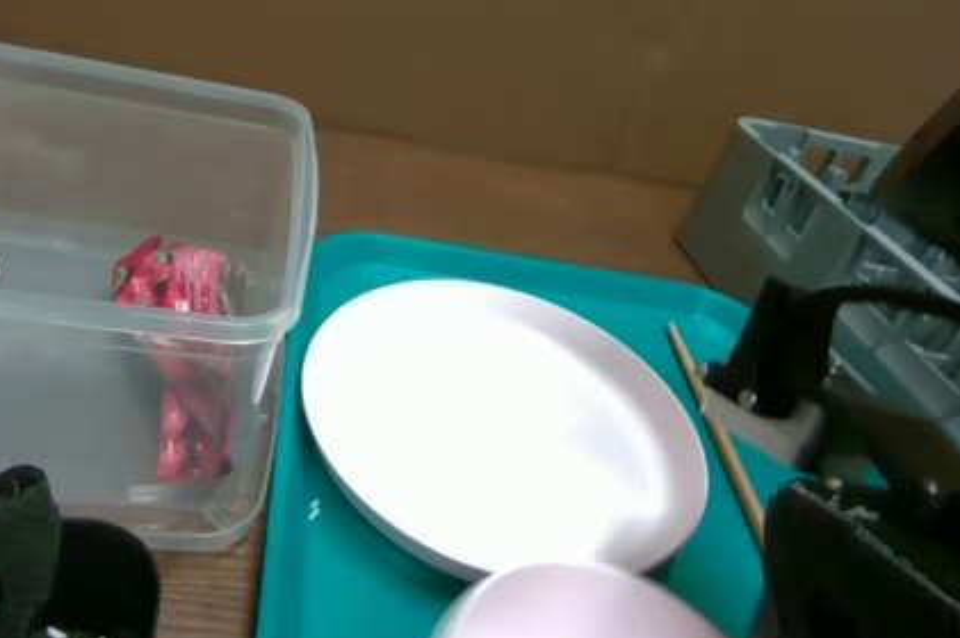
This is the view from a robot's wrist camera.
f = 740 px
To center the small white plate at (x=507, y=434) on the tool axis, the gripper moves 43mm to the right and 157mm down.
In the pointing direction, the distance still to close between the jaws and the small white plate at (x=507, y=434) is 199mm.
